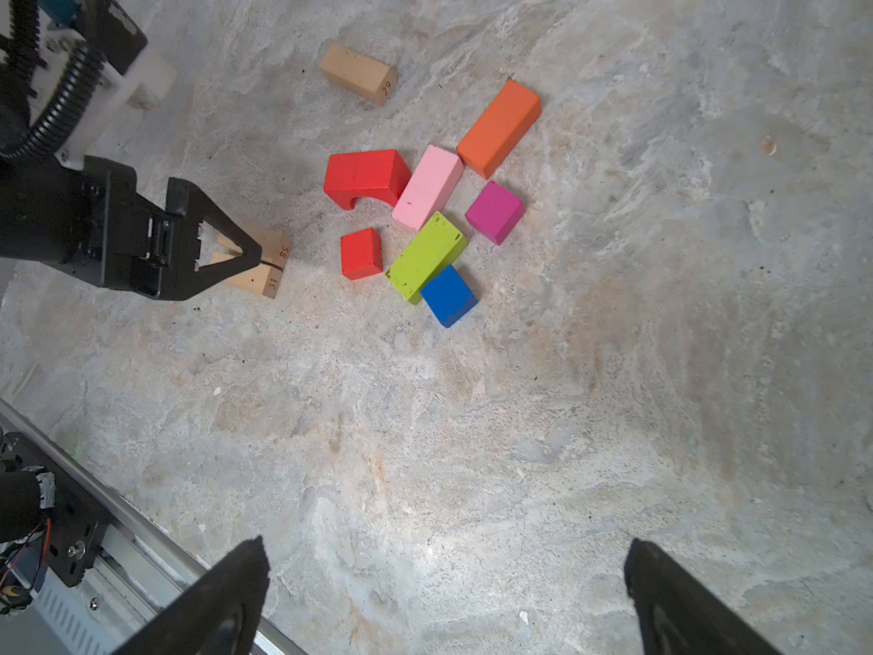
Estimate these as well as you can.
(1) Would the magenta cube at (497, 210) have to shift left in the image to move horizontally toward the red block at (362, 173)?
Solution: Yes
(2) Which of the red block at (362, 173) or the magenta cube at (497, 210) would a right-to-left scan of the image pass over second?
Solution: The red block
